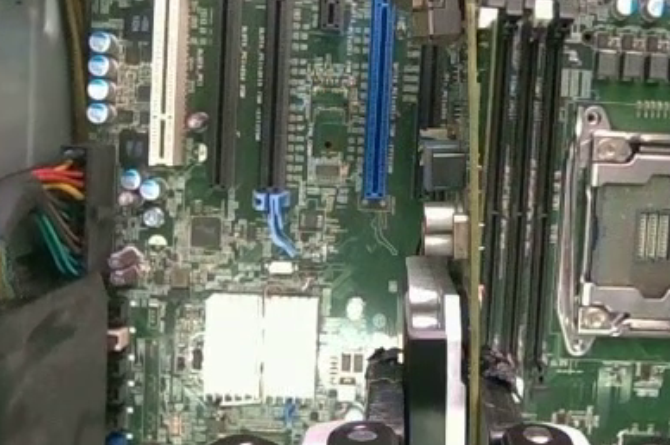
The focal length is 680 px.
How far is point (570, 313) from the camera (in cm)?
27.8
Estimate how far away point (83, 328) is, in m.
0.232
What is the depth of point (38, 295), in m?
0.210
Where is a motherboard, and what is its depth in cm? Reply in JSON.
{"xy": [660, 11], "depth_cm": 26.7}
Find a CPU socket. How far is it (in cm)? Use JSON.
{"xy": [653, 200], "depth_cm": 27.7}
